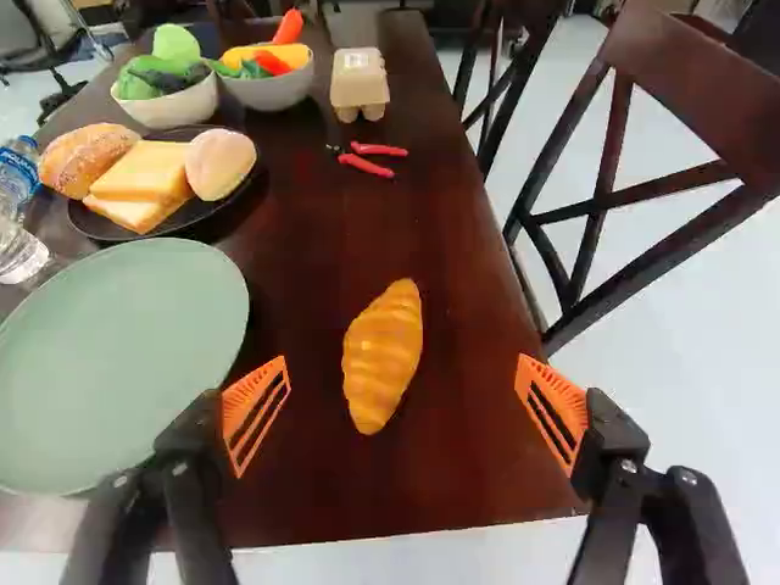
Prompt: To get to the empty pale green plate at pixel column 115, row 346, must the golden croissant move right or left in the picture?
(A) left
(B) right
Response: (A)

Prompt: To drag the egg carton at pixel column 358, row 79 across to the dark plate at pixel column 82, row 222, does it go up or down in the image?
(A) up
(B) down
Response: (B)

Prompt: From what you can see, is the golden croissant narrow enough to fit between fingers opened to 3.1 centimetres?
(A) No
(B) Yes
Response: (A)

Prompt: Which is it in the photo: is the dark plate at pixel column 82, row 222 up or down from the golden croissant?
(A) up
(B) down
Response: (A)

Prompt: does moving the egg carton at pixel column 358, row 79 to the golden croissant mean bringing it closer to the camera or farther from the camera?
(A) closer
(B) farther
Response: (A)

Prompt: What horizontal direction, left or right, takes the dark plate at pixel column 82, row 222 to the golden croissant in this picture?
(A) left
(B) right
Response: (B)

